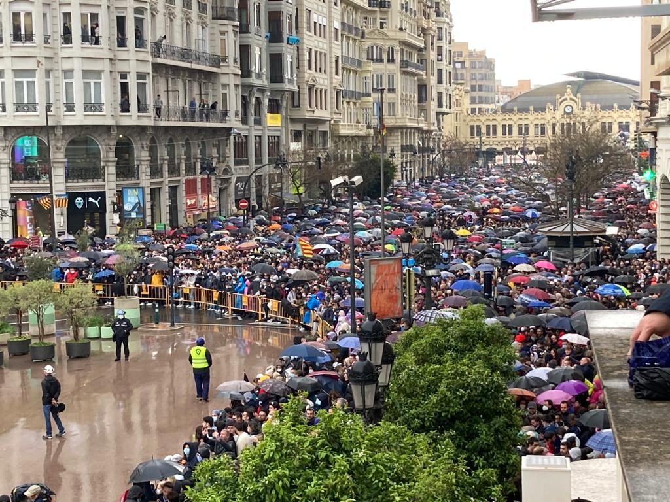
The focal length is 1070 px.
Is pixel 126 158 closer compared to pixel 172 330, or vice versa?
pixel 172 330

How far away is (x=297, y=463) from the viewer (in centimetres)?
837

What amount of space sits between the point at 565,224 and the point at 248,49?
35.9 meters

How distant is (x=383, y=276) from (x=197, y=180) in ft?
134

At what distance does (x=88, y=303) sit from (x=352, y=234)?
23.3 ft

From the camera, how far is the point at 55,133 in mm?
52344

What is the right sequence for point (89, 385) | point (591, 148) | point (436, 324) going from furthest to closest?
point (591, 148) → point (89, 385) → point (436, 324)

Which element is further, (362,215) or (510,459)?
(362,215)

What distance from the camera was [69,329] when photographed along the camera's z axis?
3231 cm

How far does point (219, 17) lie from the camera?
64.4 m

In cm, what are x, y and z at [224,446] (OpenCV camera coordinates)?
(-164, 290, 1592)

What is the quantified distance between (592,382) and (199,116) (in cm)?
4545

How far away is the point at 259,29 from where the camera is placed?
69.8 metres

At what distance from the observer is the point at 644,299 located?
23891 mm

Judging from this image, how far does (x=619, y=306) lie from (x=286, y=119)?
171 feet

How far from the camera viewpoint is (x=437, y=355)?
1575 cm

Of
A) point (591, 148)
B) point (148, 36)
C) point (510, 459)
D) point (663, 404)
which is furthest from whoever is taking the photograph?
point (591, 148)

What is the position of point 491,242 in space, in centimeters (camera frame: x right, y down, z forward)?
(640, -36, 4391)

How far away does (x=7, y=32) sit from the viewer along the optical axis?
51438 millimetres

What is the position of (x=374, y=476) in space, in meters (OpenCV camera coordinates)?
(0.31, 1.78, 8.47)

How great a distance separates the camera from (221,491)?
8516 mm

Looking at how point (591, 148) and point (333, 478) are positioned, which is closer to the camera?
point (333, 478)

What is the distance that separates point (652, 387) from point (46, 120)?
45.4 m
